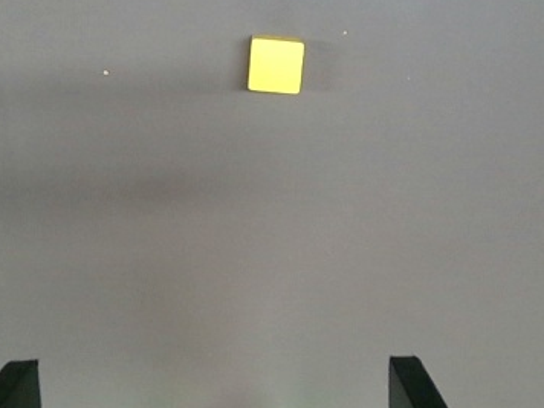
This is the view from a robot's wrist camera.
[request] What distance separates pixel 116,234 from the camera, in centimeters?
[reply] Its depth is about 66.8 centimeters.
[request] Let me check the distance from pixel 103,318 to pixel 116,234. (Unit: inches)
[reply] Close to 4.4 inches.
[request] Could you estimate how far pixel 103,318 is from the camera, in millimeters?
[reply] That's 707 millimeters.
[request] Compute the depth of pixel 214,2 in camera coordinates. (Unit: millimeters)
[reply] 579 millimeters, roughly.
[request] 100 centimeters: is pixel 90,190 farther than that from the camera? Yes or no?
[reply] No.
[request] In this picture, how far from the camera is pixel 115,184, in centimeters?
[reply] Close to 64.6 centimeters.
